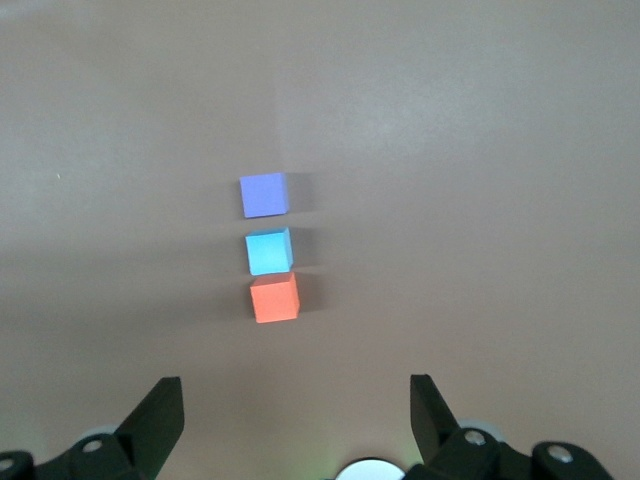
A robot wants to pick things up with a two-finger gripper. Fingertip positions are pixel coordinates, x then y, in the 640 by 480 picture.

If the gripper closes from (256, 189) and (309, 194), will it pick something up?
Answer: No

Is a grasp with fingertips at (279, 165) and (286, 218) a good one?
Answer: Yes

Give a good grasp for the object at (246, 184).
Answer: [[240, 197], [293, 191]]

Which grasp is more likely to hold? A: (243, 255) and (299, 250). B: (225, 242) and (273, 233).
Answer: A

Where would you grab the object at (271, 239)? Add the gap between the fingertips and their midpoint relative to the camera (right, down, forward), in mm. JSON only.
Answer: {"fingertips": [[246, 252], [295, 247]], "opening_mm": 78, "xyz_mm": [-82, 13, 613]}

